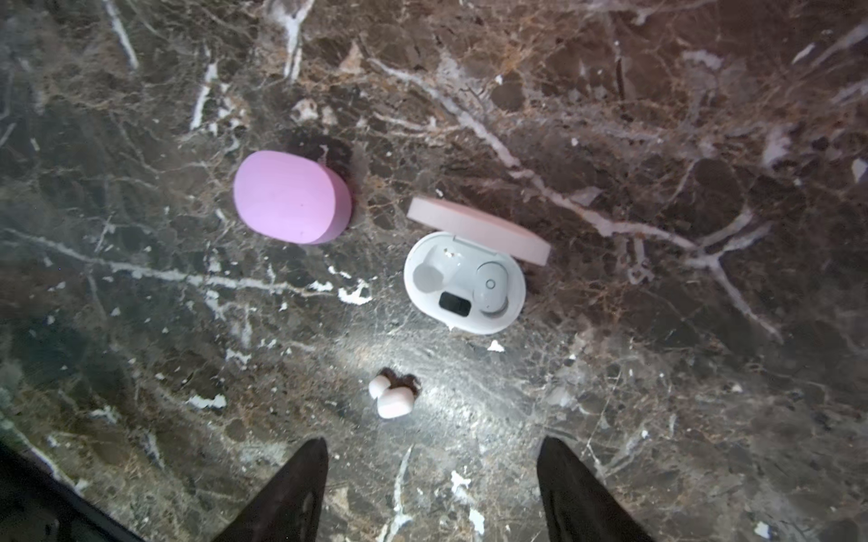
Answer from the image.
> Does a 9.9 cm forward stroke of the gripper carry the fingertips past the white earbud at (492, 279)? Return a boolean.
true
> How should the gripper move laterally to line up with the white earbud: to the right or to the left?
right
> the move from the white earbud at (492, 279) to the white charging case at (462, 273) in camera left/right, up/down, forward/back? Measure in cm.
left: 1.3, up: 0.2, forward: 1.0
